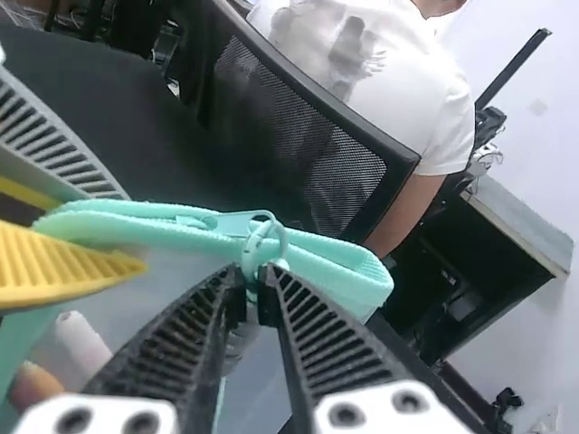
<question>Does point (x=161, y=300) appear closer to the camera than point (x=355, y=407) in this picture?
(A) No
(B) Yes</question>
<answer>(A)</answer>
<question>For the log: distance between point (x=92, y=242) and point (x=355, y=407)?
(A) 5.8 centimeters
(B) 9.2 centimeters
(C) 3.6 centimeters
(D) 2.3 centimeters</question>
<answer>(B)</answer>
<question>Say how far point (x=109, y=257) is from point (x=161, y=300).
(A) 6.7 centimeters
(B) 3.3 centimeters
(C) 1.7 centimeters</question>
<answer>(B)</answer>
